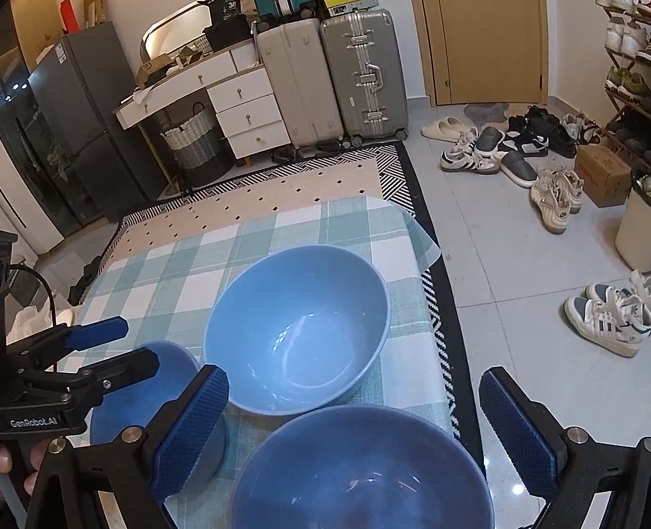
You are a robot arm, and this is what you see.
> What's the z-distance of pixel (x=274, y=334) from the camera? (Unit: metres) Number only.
0.355
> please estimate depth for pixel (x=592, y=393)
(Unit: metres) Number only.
0.567
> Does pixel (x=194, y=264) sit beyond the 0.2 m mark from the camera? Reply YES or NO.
YES
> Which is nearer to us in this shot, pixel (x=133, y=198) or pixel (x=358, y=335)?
pixel (x=358, y=335)
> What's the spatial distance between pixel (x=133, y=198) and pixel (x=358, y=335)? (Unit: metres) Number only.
2.439
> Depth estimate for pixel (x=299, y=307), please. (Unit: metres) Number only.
0.363
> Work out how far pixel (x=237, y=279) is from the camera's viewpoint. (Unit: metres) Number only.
0.342
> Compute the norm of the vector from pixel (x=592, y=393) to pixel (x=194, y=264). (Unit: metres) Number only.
1.064
